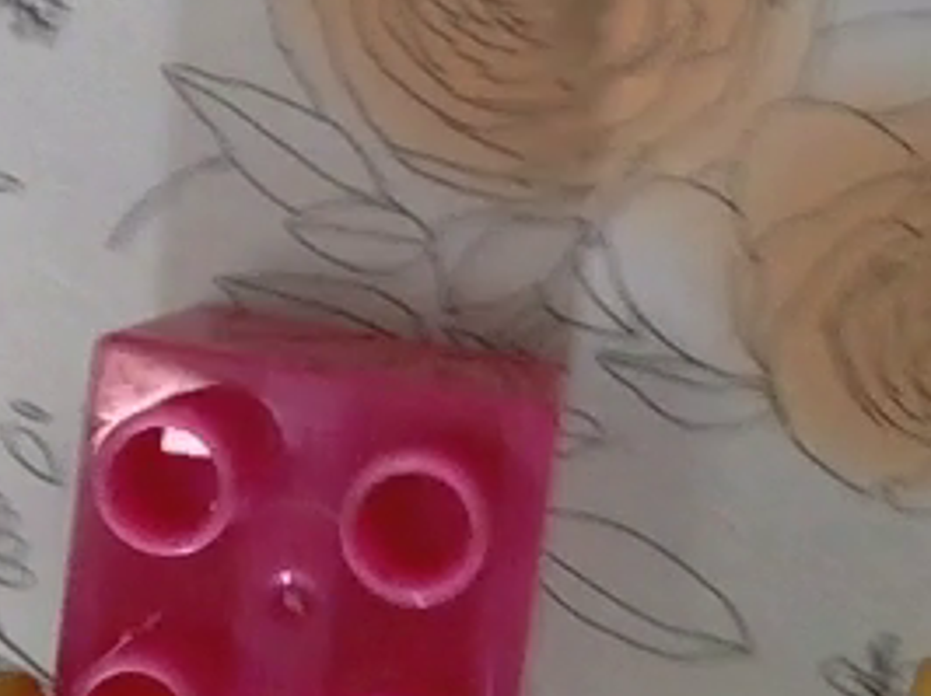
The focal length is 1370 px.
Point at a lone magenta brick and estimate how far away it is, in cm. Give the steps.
Position in the image: (309, 582)
Opposite edges: (72, 548), (533, 614)
Size in the image = sqrt((533 - 72)^2 + (614 - 548)^2) = 466 px
Physical size ≈ 3.2 cm
Depth = focal length * physical size / size in the image = 1370 * 3.2 / 466 = 9.4 cm
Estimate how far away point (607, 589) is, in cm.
10.7
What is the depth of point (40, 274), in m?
0.110
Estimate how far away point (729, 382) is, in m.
0.106
